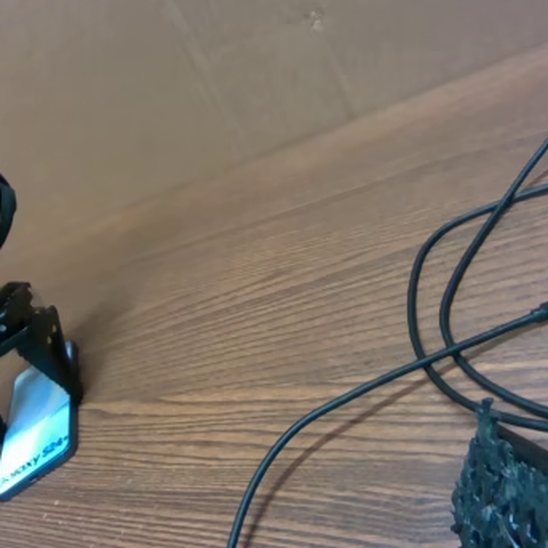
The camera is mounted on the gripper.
- What's the forward offset of the phone from the fingertips along the tool axis? Answer in a sentence.
- The along-axis distance from the fingertips to the phone works out to 24.4 centimetres.
- Tell me if the phone is further right than the fingers. (Y/N)
- N
